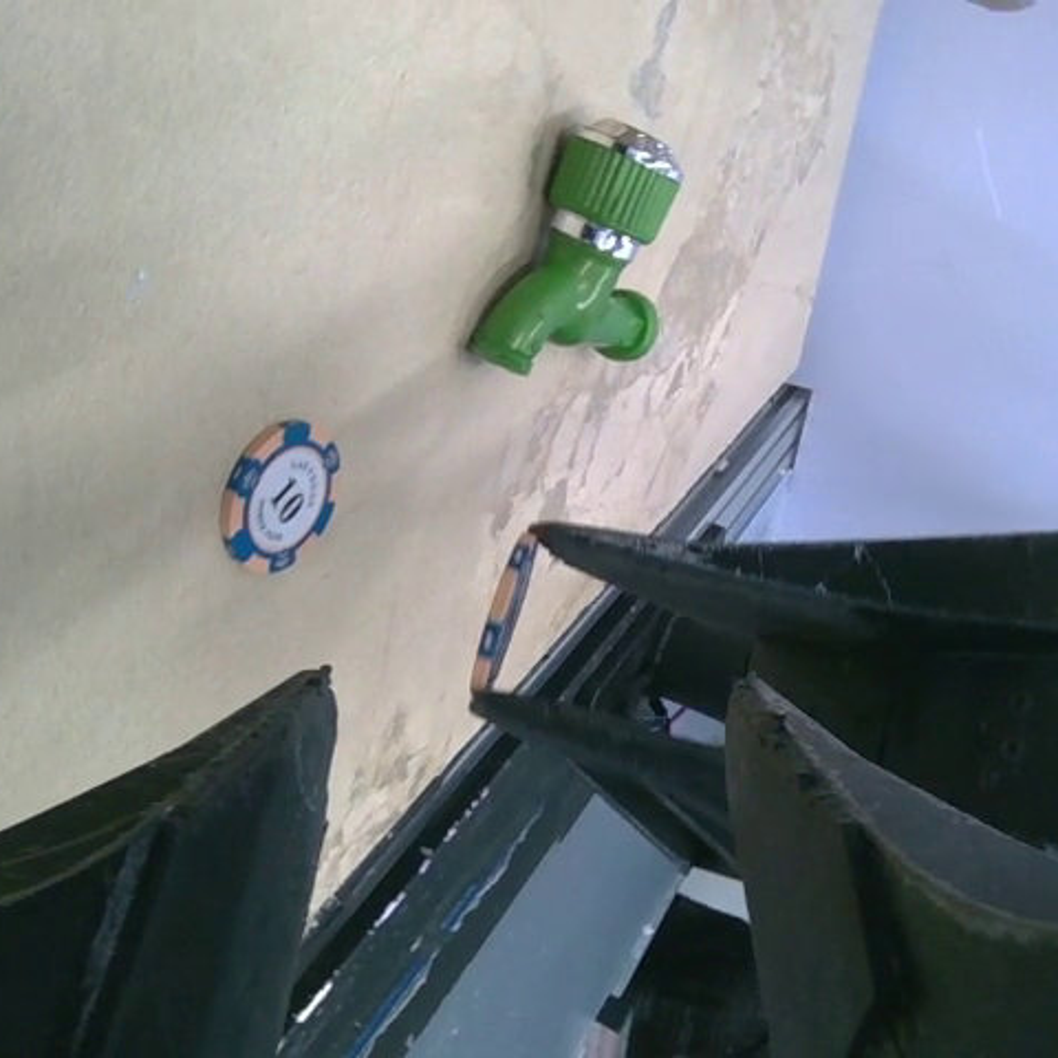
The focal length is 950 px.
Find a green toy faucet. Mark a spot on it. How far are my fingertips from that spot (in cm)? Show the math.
Where the fingertips would meet: pixel (529, 693), depth ≈ 14.8 cm
Green toy faucet: pixel (580, 276), depth ≈ 30.2 cm
Ahead = object depth − fingertip depth = 30.2 − 14.8 = 15.4 cm
Right of the fingertips ≈ 0.8 cm
Down from the fingertips ≈ -10.7 cm
Total distance = √(ahead² + right² + down²) = √(15.4² + 0.8² + (-10.7)²) = 18.8 cm
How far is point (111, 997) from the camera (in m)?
0.07
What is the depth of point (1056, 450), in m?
0.71
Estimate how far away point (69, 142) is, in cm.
15.9
